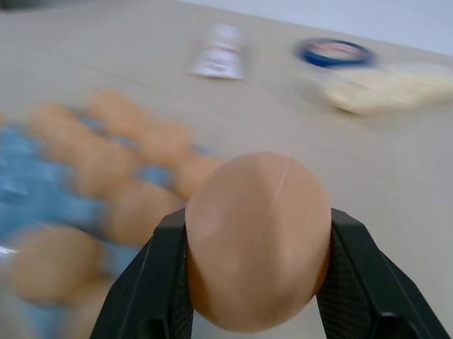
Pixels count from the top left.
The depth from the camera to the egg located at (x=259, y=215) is 7.1cm.
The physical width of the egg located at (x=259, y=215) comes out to 3.3cm.
